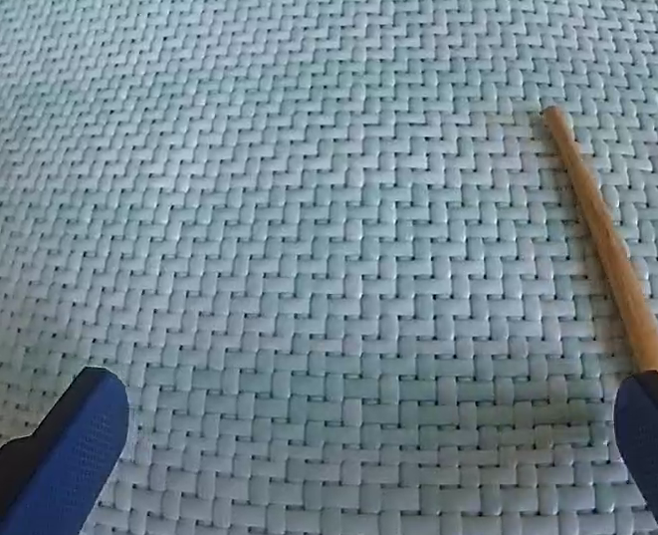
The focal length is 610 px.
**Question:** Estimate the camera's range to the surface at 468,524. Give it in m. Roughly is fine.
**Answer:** 0.11 m or so.

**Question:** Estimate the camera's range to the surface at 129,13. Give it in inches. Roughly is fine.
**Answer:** 8 in or so.

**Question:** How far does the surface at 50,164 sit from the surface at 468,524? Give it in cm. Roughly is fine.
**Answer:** About 15 cm, straight-line.

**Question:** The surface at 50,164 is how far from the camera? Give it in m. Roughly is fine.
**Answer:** I'd say 0.17 m.

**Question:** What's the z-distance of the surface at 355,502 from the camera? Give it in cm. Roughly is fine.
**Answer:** It's about 12 cm away.

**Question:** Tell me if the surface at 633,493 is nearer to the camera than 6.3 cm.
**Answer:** nope

